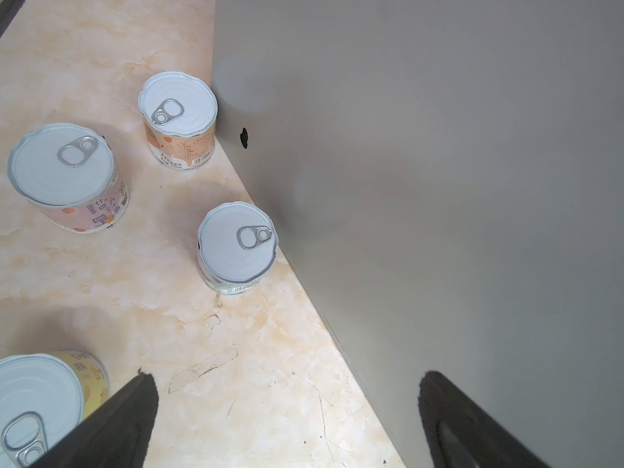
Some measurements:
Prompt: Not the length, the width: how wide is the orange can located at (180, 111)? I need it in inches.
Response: 2.6 inches

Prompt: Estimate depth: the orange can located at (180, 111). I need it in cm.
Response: 28.0 centimetres

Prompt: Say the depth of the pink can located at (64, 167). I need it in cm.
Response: 23.2 centimetres

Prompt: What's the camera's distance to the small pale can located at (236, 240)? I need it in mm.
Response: 256 millimetres

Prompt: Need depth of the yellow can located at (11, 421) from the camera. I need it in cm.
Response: 17.8 centimetres

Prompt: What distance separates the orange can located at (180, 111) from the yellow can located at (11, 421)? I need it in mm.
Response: 258 millimetres

